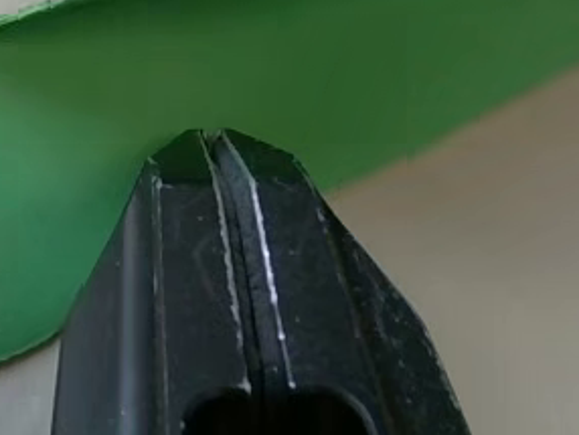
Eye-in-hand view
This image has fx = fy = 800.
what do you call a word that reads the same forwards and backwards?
a palindrome
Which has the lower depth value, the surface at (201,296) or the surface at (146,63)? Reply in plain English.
The surface at (201,296) is closer to the camera.
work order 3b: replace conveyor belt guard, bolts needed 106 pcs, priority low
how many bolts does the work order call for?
it calls for 106 pcs.
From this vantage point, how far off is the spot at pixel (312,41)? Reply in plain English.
It's 10.6cm away.
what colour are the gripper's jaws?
the jaws are black.
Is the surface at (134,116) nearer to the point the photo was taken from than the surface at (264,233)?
no
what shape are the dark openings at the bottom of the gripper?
rounded, like arches
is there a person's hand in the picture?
no, there's no hand in view.
